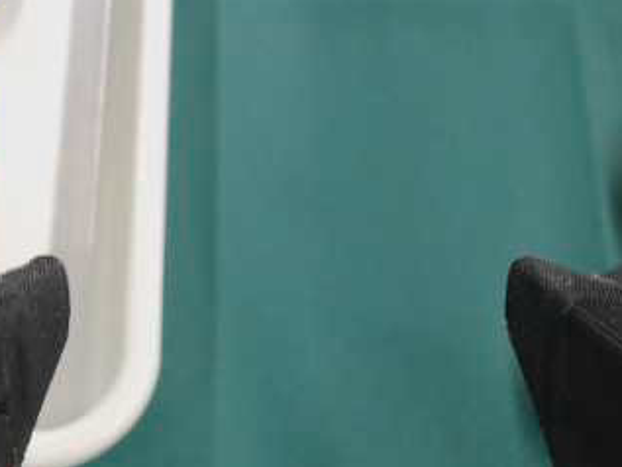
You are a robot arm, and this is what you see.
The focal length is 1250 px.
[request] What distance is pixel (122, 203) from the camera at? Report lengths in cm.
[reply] 37.6 cm.
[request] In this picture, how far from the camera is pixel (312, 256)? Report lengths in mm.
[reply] 399 mm.
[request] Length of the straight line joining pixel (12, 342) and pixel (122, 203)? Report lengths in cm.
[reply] 23.7 cm.
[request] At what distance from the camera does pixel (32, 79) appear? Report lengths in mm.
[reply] 437 mm.
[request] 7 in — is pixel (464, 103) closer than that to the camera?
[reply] No.
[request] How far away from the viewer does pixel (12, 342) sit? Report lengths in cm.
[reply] 14.1 cm.
